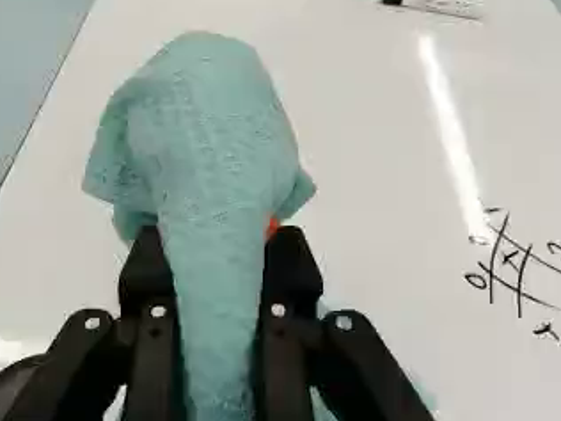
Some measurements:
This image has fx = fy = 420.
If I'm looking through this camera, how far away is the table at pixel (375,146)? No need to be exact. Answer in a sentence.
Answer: The table at pixel (375,146) is at a depth of 16 inches.
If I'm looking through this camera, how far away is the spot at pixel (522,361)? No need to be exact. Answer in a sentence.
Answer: The spot at pixel (522,361) is at a depth of 12 inches.
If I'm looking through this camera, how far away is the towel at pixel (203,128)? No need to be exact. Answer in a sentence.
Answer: The towel at pixel (203,128) is at a depth of 6 inches.
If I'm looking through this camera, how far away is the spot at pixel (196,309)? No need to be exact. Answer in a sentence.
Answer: The spot at pixel (196,309) is at a depth of 5 inches.
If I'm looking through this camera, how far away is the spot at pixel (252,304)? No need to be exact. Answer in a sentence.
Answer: The spot at pixel (252,304) is at a depth of 5 inches.
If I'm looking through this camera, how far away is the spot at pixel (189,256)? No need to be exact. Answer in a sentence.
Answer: The spot at pixel (189,256) is at a depth of 5 inches.
